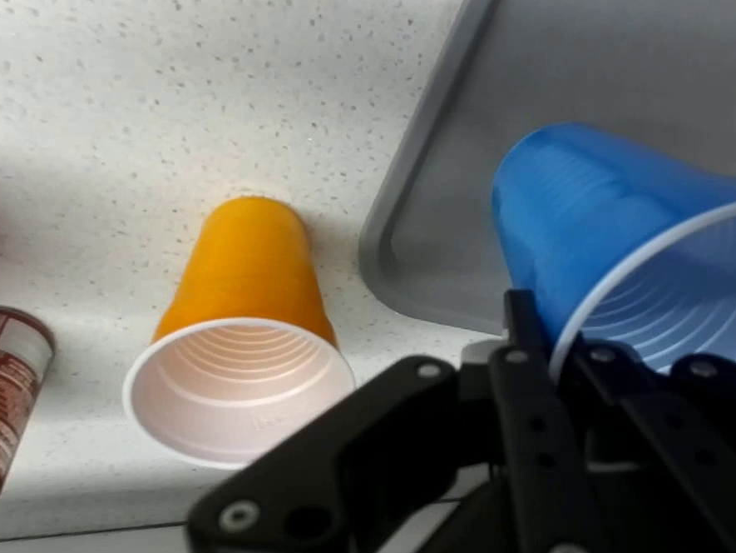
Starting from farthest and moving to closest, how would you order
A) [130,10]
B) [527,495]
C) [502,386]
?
[130,10] > [502,386] > [527,495]

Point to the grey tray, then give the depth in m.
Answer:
(447,246), 0.367 m

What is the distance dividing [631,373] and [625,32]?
0.784 feet

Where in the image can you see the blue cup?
(590, 198)

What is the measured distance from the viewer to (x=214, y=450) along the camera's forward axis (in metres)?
0.284

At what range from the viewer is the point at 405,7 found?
0.922ft

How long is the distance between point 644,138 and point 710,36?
6.1 centimetres

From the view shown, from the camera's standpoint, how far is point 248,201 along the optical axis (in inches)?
12.96

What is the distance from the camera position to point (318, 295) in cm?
28.4

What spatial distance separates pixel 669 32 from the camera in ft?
0.973

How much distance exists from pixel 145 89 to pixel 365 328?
195 mm

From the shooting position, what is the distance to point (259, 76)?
0.966ft

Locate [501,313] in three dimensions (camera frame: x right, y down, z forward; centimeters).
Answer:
(9.0, 2.5, 40.4)

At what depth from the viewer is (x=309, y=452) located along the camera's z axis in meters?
0.099

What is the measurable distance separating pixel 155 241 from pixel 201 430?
0.115m

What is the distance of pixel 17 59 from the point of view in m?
0.279

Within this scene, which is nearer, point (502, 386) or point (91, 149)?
point (502, 386)

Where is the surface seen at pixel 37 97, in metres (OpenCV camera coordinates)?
(-0.150, -0.082, 0.291)
